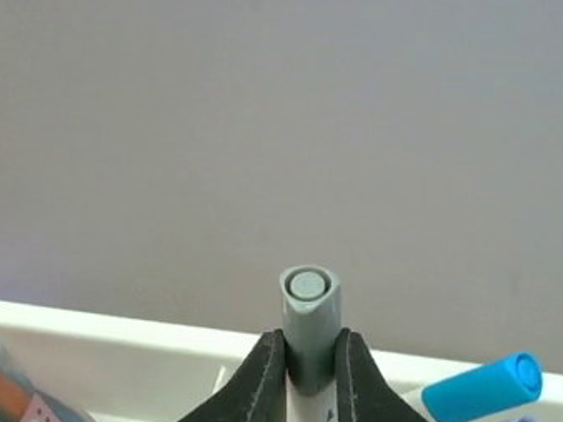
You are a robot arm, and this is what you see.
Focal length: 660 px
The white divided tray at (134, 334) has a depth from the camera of 21.6 cm.
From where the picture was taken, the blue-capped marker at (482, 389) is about 15.1 cm away.
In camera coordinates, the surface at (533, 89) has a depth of 23.3 cm.
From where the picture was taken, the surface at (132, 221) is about 38.2 cm away.
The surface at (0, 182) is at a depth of 39.9 cm.
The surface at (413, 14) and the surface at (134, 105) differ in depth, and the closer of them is the surface at (413, 14).
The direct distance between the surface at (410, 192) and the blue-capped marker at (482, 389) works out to 14.9 cm.
